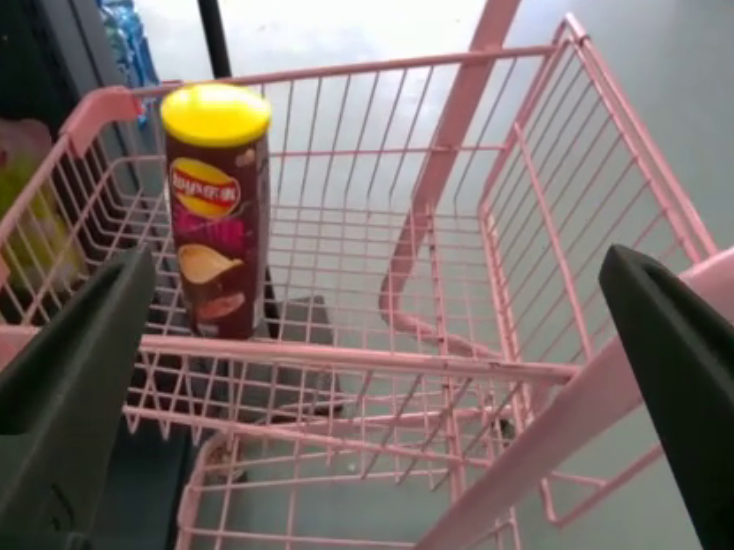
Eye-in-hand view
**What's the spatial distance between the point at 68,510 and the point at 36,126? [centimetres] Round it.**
I'd say 48 centimetres.

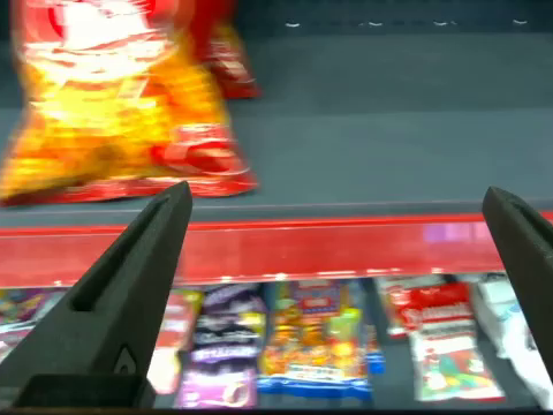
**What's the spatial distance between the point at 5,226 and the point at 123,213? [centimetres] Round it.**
I'd say 7 centimetres.

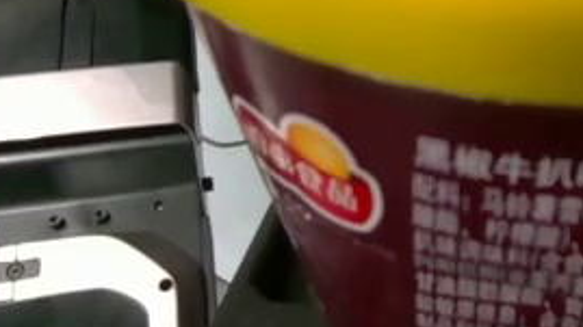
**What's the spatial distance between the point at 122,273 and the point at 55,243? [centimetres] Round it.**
I'd say 4 centimetres.

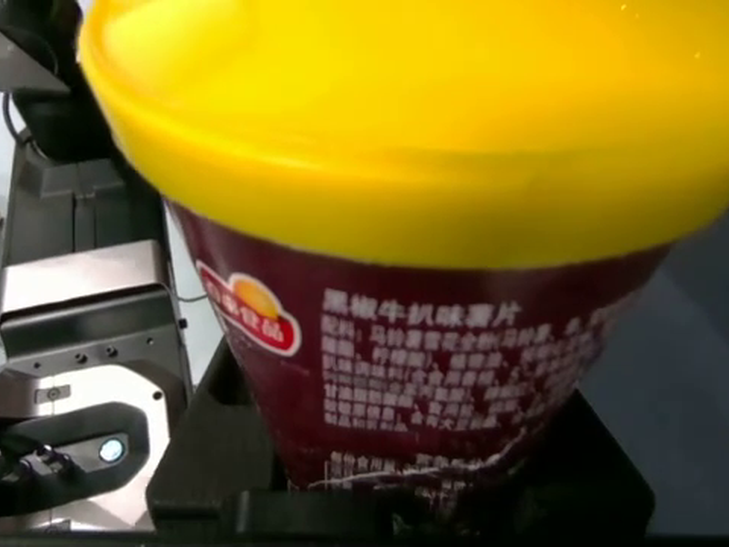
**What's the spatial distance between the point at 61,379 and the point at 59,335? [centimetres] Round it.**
I'd say 5 centimetres.

